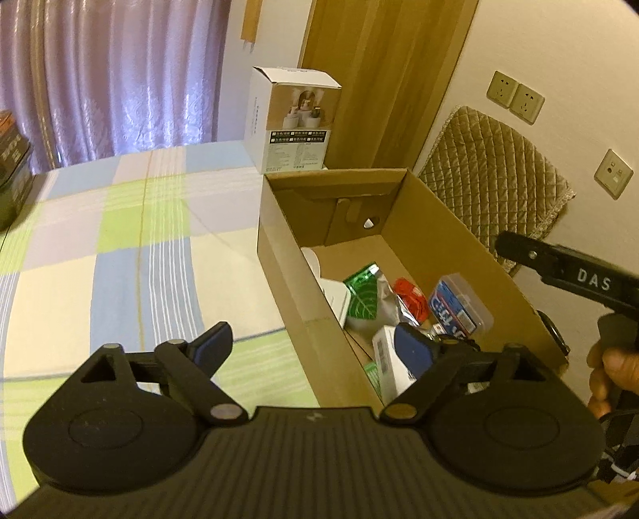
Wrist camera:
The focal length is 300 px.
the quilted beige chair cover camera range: 66.4cm.
